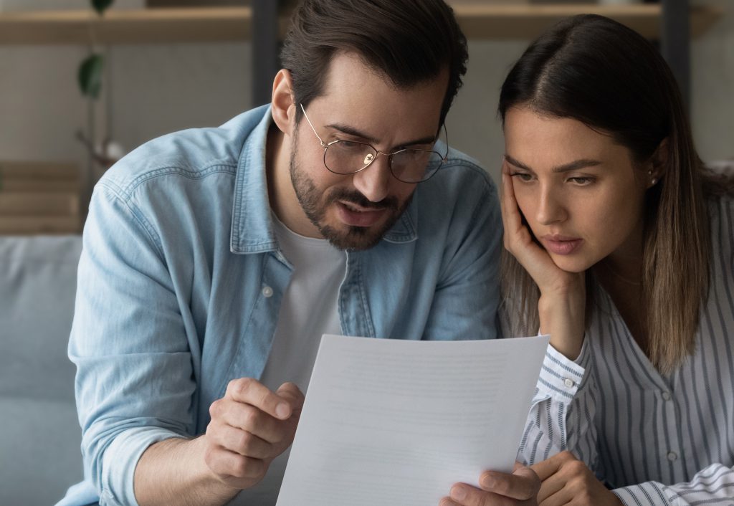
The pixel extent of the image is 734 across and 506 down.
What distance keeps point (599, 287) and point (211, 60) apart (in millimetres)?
2024

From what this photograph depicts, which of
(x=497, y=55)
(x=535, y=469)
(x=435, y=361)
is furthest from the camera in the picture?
(x=497, y=55)

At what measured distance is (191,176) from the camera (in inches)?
54.7

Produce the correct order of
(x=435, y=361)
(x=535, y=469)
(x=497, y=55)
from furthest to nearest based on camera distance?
(x=497, y=55) > (x=535, y=469) > (x=435, y=361)

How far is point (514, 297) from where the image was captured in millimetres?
1515

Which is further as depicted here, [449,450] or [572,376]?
[572,376]

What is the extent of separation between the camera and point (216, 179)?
1.41m

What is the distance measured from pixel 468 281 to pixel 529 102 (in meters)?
0.35

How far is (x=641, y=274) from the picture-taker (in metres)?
1.49

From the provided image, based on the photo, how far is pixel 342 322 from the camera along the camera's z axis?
147 centimetres

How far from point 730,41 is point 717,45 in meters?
0.06

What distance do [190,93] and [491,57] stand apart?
1.09 metres

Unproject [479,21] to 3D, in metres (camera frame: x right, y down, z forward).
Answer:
(0.37, -0.77, 2.87)

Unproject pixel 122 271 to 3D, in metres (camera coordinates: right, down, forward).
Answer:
(-0.37, 0.03, 1.29)

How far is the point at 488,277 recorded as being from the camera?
1532mm

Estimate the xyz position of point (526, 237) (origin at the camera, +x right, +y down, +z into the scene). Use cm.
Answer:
(27, -3, 144)

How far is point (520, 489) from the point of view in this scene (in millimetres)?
1086

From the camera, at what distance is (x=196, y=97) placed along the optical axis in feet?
10.3

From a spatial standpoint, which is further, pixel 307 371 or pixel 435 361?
pixel 307 371

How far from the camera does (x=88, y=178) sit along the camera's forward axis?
311 cm

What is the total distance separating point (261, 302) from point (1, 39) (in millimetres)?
2164

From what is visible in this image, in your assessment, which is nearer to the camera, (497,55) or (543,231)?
(543,231)

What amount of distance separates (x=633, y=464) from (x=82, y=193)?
226cm
